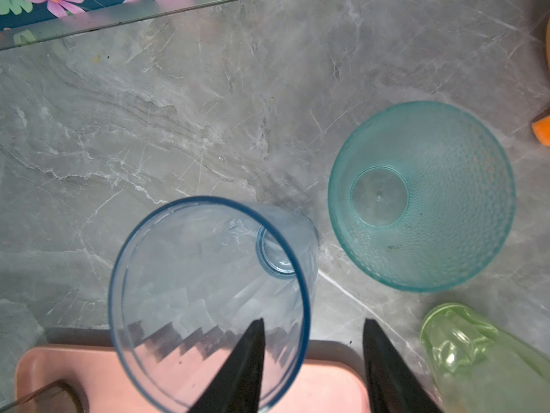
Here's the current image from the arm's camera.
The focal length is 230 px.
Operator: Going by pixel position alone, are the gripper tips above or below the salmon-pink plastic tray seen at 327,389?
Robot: Above.
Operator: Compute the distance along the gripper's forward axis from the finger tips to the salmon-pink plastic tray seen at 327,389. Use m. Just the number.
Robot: 0.060
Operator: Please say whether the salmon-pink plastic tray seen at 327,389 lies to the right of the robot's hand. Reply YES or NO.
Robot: YES.
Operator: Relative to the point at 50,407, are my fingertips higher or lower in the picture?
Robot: Higher.
